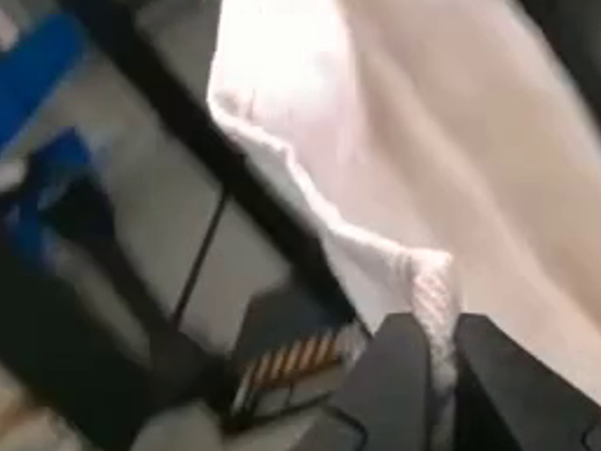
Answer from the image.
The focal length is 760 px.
- Depth to the point at (232, 403), please. (in cm)
- 102.9 centimeters
- Straight-line distance, the point at (94, 410) to the point at (232, 386) in cm?
- 180.5 centimeters
- Okay, how far behind the point at (232, 386) does the point at (71, 361) sit in cm?
- 161.4 centimeters
